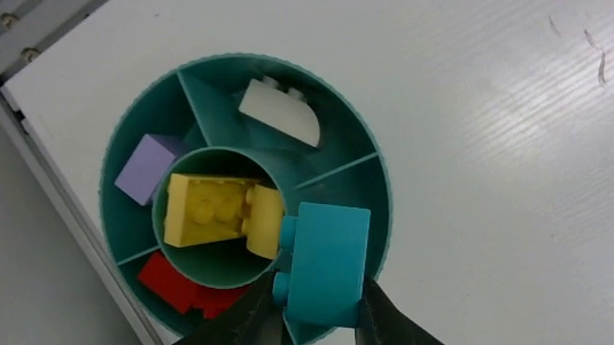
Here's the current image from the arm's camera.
With only rightward moves allowed in the camera's view, which of the cyan lego brick at (326, 240) or the purple lego at (155, 154) should be moved to close the gap between them? Format: JSON -> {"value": "the purple lego"}
Counting sideways only, which of the cyan lego brick at (326, 240) or the purple lego at (155, 154) sits farther from the right side of the frame? Format: JSON -> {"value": "the purple lego"}
Would the camera flash's light be weaker by the time it reached the cyan lego brick at (326, 240) than at the purple lego at (155, 154)? Format: JSON -> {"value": "no"}
In a re-render with exponential distance fog, which would show stronger contrast, the purple lego at (155, 154) or the cyan lego brick at (326, 240)? Format: JSON -> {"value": "the cyan lego brick"}
